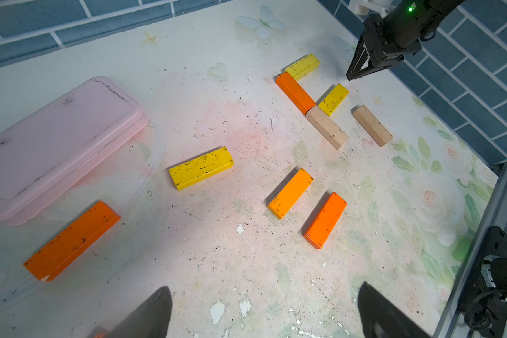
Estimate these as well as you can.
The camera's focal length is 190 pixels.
If the end effector travels 0.5 m straight along where it's pointed, does it stop short of the orange bar at (286, 82)? Return a boolean.
False

What's the lateral misalignment of the orange block at (51, 259) relative to the jaws in m?
0.235 m left.

Give the vertical distance between the gripper's pointing direction and the pink case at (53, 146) in the hand-mounted camera view. [m]
0.018 m up.

